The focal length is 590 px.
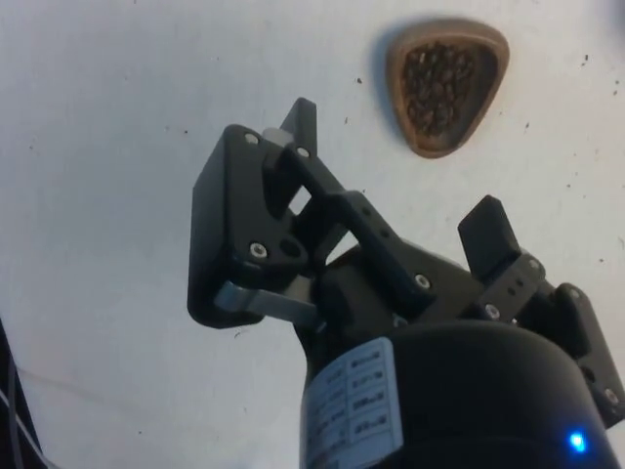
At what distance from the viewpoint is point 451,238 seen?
0.49 meters

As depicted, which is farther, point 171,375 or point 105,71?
point 171,375

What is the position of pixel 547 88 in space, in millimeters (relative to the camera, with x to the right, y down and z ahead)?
(156, -105, 402)

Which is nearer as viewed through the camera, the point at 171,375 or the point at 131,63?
the point at 131,63

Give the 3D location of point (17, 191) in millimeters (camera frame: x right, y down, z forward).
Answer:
(-231, -42, 465)

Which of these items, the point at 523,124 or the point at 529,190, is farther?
the point at 529,190

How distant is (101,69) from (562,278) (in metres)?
0.40

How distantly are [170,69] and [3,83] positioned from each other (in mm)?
115

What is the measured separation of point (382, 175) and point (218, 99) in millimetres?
133

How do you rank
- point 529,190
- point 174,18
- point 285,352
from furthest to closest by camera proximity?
point 285,352 → point 529,190 → point 174,18

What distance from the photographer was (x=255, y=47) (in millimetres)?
387

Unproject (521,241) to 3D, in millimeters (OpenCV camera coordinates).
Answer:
(171, -3, 491)

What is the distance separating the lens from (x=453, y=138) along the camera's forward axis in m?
0.41

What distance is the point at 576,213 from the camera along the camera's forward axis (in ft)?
1.54

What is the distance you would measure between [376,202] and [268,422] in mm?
326

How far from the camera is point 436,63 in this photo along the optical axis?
380 mm

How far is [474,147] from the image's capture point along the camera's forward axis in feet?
1.42

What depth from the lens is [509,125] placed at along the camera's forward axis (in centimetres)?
42.1

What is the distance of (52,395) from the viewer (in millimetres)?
644

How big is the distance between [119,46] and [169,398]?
1.280 feet

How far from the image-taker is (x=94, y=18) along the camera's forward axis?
376 millimetres

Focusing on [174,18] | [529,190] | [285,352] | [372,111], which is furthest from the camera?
[285,352]

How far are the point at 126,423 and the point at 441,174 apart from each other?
1.516 ft
